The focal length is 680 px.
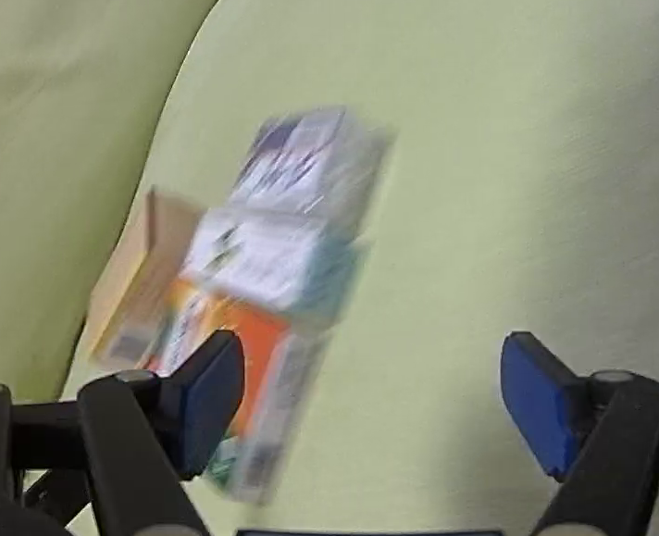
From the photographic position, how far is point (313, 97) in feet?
1.543

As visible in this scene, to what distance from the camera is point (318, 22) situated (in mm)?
517

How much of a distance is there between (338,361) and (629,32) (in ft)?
0.752

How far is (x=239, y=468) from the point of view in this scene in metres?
0.331

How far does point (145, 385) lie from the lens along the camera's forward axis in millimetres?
100

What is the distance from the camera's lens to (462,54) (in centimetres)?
35.0

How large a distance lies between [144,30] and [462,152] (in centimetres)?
59.1

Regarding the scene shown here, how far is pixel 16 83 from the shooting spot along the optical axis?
0.706 meters

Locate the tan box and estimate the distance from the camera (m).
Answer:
(142,288), 0.456 m

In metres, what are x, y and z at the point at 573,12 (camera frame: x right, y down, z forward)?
(0.125, -0.129, 0.321)

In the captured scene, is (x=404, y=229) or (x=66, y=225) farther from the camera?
(x=66, y=225)

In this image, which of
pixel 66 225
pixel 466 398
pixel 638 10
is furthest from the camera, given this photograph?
pixel 66 225

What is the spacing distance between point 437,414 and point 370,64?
0.233 m

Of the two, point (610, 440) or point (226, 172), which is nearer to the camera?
point (610, 440)

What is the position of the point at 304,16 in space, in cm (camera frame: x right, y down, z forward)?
(-2.2, -21.1, 55.4)

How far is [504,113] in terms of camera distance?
317 mm

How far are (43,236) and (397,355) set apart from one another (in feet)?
1.796

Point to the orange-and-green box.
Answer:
[256, 418]

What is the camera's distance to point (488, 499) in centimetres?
26.7
